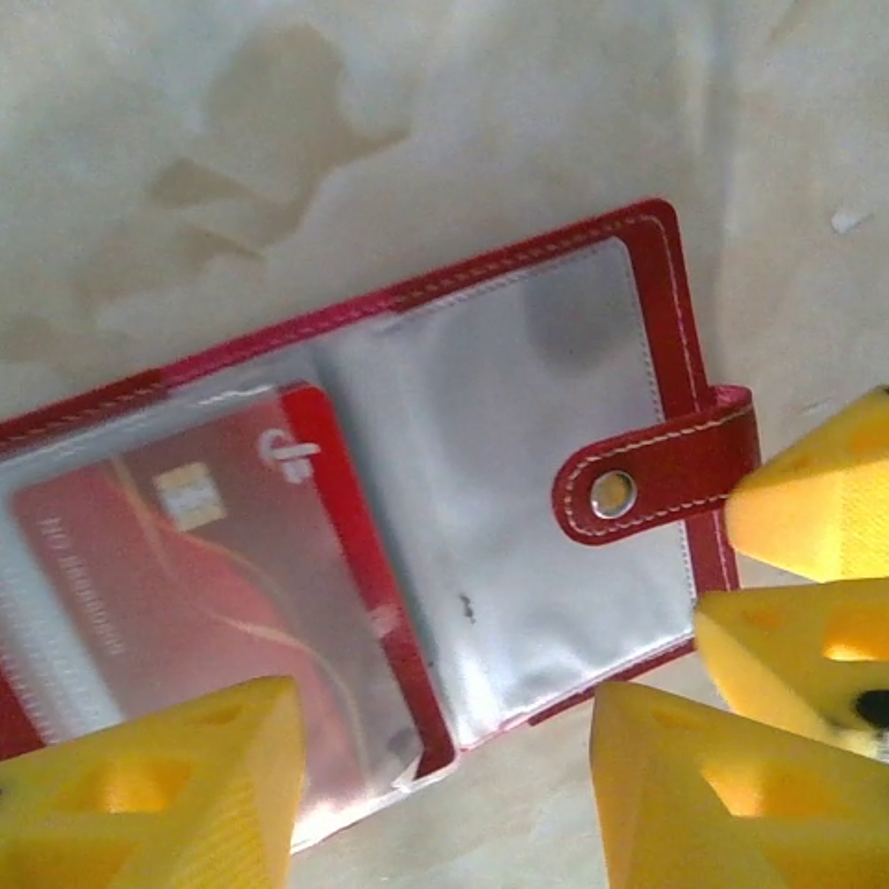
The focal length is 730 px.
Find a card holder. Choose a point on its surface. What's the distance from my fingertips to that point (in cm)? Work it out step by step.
Where the fingertips would meet: pixel (447, 716), depth ~ 9.4 cm
Card holder: pixel (528, 399), depth ~ 15.1 cm
Ahead = object depth - fingertip depth = 15.1 - 9.4 = 5.7 cm
Right of the fingertips ~ 1.7 cm
Down from the fingertips ~ -4.5 cm
Distance = sqrt(ahead**2 + right**2 + down**2) = sqrt(5.7**2 + 1.7**2 + (-4.5)**2) = 7.5 cm
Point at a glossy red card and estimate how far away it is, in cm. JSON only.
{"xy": [175, 575], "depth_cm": 12.7}
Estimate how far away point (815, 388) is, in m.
0.176
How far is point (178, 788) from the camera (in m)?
0.071
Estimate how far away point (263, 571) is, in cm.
13.1
